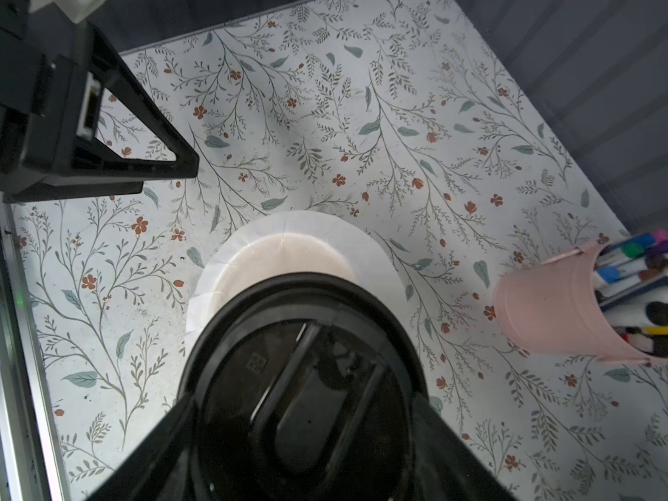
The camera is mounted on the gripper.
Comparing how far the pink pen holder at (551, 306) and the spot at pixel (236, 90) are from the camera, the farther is the spot at pixel (236, 90).
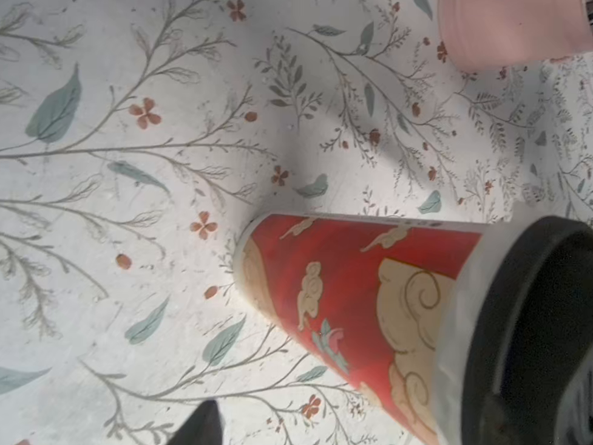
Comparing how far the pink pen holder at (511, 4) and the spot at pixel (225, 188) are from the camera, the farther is the pink pen holder at (511, 4).
